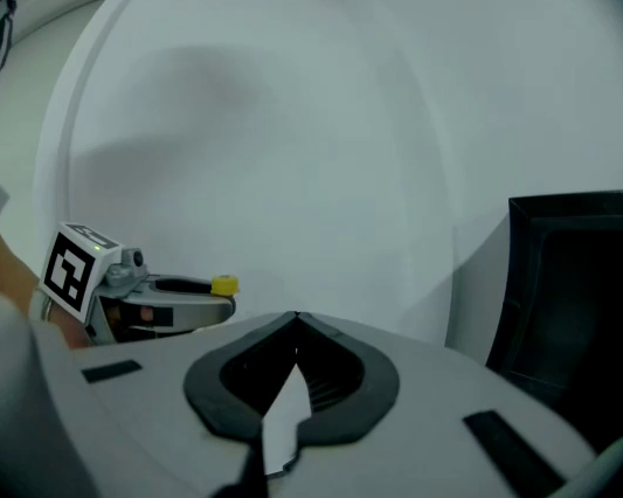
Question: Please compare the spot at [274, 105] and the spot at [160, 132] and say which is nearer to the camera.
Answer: The spot at [160, 132], by the look of it.

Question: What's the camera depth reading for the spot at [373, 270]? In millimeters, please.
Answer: The spot at [373, 270] sits about 506 millimetres away.

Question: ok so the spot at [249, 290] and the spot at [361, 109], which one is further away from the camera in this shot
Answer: The farther one is the spot at [361, 109].

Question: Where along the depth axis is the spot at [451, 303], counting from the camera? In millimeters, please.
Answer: 460 millimetres, roughly.

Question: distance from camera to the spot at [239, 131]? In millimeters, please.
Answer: It's roughly 312 millimetres from the lens.

